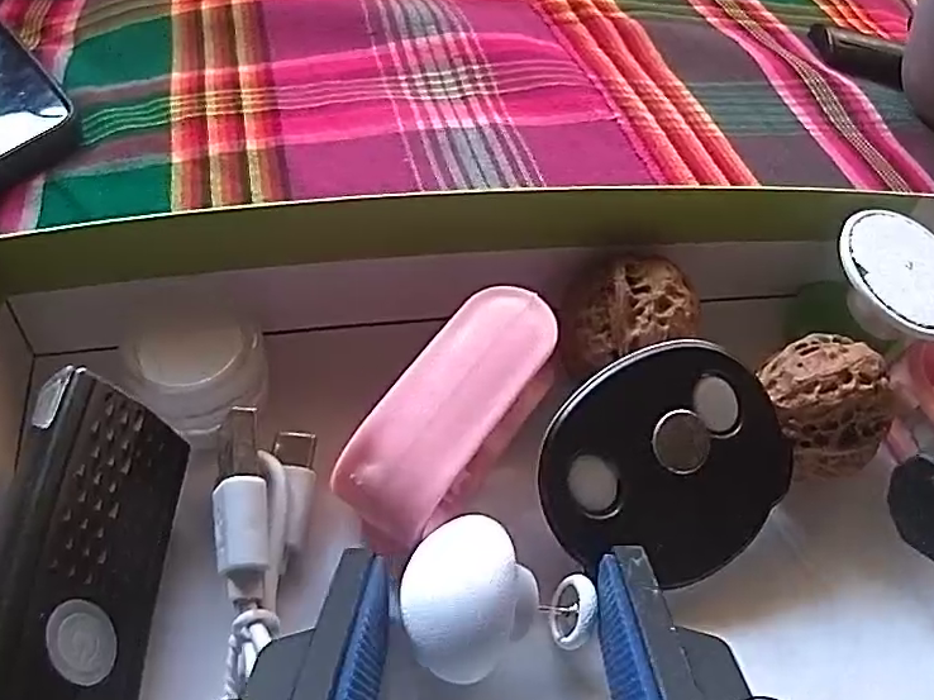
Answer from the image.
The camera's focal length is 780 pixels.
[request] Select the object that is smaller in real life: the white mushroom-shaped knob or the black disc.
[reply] the white mushroom-shaped knob
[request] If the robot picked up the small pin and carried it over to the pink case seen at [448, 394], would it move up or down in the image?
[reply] up
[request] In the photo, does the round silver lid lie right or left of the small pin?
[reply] right
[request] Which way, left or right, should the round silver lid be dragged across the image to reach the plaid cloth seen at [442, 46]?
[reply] left
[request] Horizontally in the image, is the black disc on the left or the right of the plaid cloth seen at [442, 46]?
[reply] right
